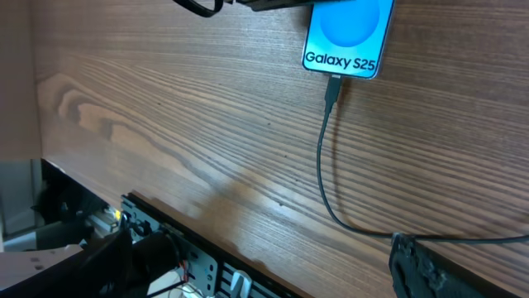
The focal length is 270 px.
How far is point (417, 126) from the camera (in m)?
0.240
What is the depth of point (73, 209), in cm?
188.9
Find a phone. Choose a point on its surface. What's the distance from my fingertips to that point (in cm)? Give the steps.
Where the fingertips would meet: at (261, 247), depth ≈ 9.5 cm
Phone: at (350, 23), depth ≈ 24.9 cm
Ahead = object depth - fingertip depth = 24.9 - 9.5 = 15.4 cm
Right of the fingertips ≈ 8.2 cm
Down from the fingertips ≈ -15.1 cm
Straight-line distance = √(ahead² + right² + down²) = √(15.4² + 8.2² + (-15.1)²) = 23.1 cm
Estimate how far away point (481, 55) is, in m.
0.209
